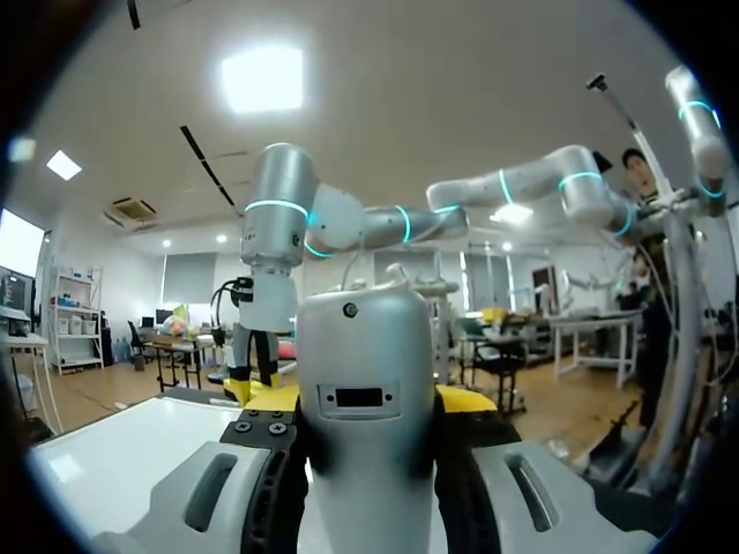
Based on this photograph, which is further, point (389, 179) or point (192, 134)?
point (389, 179)

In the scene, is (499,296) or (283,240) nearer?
(283,240)

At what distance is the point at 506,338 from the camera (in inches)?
72.08

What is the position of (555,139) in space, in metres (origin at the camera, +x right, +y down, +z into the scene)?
(1.984, -1.607, 1.764)

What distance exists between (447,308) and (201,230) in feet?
13.72

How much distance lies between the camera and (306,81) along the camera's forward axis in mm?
1337

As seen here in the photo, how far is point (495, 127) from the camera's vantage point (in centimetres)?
184.4

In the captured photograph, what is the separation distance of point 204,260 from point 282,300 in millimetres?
5558

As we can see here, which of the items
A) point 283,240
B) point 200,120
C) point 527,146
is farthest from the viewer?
point 527,146

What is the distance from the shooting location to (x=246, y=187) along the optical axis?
2690mm

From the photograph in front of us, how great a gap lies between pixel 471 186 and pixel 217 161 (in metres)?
2.71

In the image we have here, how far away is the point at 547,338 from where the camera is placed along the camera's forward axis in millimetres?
3922

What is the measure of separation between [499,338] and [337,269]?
12.531 ft

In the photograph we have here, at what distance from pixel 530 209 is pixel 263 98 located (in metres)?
4.16

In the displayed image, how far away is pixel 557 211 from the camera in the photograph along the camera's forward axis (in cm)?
330.5

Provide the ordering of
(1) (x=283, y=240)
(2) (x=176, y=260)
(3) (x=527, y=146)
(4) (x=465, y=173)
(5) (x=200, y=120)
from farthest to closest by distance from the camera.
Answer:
(2) (x=176, y=260), (4) (x=465, y=173), (3) (x=527, y=146), (5) (x=200, y=120), (1) (x=283, y=240)

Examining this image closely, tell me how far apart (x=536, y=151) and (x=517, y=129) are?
0.49 metres

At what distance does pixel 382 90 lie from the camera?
1.51 meters

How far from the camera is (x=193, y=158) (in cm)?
185.1

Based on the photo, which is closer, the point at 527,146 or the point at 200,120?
the point at 200,120

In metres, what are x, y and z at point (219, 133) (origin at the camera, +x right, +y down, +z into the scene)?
(-1.474, -1.447, 1.640)

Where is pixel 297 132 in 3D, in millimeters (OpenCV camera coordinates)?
(-739, -1458, 1913)

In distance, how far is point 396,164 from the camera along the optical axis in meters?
2.60
